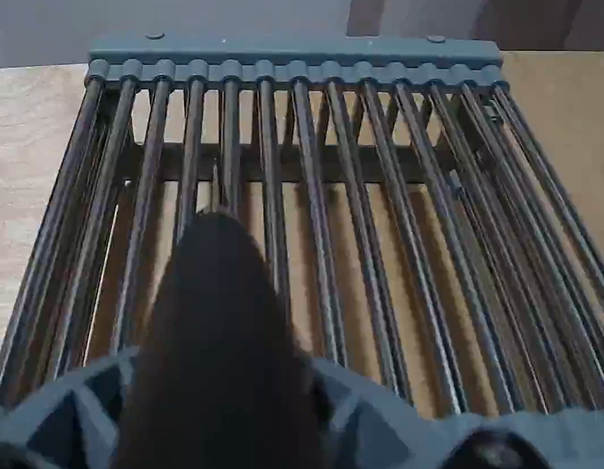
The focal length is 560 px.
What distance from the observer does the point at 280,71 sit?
0.251m

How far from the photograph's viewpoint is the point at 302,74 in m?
0.247

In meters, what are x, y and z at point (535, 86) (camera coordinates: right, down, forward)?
(0.183, -0.111, 0.430)

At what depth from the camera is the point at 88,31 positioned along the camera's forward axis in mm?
1499

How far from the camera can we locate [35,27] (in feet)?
4.799

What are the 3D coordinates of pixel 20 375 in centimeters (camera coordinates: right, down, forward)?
(-7.4, 3.9, 14.1)

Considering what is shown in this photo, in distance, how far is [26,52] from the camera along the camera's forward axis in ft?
4.956

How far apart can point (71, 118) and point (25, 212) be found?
88 mm

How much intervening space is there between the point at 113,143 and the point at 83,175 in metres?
0.018

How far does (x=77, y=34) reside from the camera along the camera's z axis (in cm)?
150.3

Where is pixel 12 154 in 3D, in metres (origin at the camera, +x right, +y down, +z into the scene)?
(-0.183, -0.049, 0.328)

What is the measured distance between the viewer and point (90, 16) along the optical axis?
146.9cm

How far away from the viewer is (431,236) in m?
0.311

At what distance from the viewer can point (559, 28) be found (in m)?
1.775
